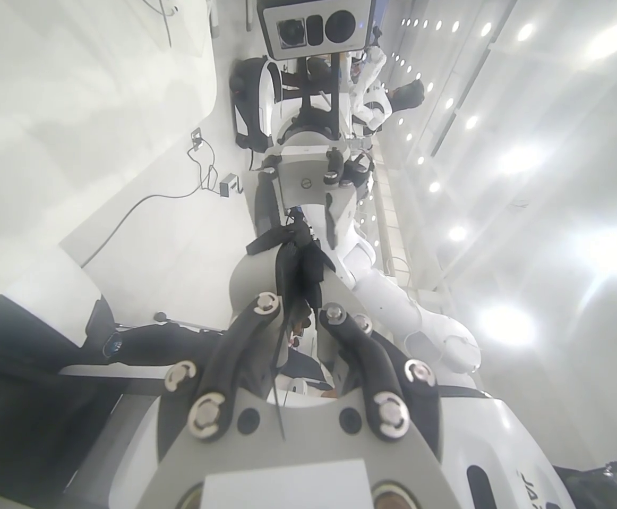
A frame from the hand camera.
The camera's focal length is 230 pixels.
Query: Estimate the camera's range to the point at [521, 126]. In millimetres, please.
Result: Depth: 4088 millimetres.
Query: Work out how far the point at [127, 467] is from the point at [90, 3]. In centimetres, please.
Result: That's roughly 49.2 centimetres.
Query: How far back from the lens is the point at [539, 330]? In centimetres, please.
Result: The depth is 379.8 centimetres.
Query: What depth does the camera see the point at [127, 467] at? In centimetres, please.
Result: Roughly 30.4 centimetres.
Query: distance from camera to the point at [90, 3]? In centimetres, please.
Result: Roughly 18.7 centimetres from the viewpoint.
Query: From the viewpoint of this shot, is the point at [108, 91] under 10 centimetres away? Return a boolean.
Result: false
